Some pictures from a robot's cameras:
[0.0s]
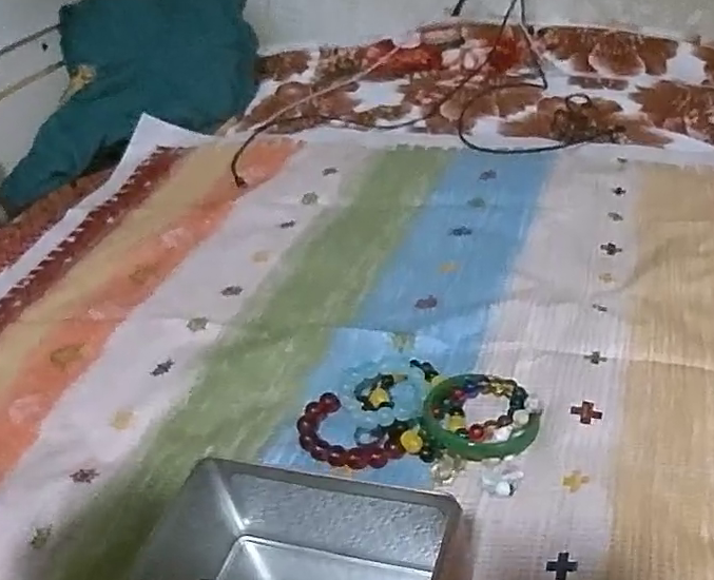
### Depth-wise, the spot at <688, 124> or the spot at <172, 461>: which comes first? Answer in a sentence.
The spot at <688, 124> and the spot at <172, 461> differ in depth, and the closer of them is the spot at <172, 461>.

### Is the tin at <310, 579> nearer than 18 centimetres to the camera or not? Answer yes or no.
no

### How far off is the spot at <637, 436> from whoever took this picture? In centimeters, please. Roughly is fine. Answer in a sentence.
From where the picture was taken, the spot at <637, 436> is about 36 centimetres away.

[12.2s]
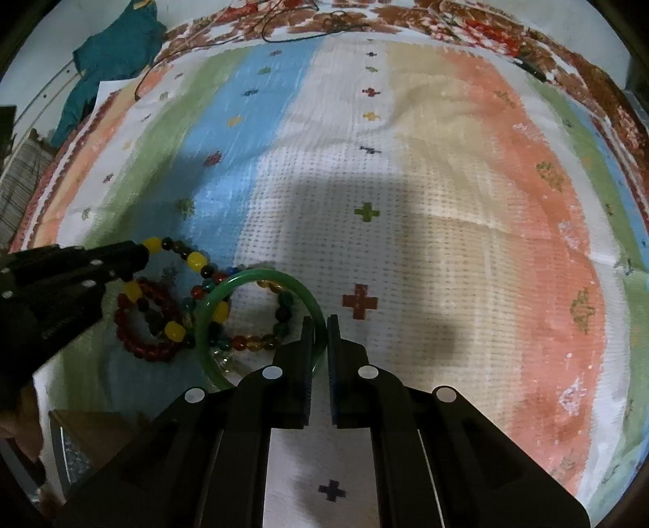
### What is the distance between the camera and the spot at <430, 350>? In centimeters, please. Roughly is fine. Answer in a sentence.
The spot at <430, 350> lies at roughly 12 centimetres from the camera.

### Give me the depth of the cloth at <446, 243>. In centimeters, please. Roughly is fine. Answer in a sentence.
The image puts the cloth at <446, 243> at a depth of 14 centimetres.

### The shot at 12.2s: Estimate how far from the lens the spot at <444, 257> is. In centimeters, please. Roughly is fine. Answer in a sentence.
The distance between the lens and the spot at <444, 257> is 14 centimetres.

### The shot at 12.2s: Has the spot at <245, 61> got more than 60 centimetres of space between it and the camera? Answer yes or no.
no

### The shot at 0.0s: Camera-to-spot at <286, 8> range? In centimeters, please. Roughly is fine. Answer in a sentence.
Along the camera's viewing axis, the spot at <286, 8> is 118 centimetres out.

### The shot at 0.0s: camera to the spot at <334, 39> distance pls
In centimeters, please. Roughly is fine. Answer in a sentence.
The spot at <334, 39> lies at roughly 117 centimetres from the camera.

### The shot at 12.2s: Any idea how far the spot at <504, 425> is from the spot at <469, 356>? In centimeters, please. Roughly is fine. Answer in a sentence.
The actual distance between the spot at <504, 425> and the spot at <469, 356> is close to 6 centimetres.

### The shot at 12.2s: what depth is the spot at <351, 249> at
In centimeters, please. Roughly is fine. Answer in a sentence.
The spot at <351, 249> appears at a camera distance of 15 centimetres.

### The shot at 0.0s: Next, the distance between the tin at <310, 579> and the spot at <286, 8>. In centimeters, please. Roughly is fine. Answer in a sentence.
The direct distance between the tin at <310, 579> and the spot at <286, 8> works out to 112 centimetres.

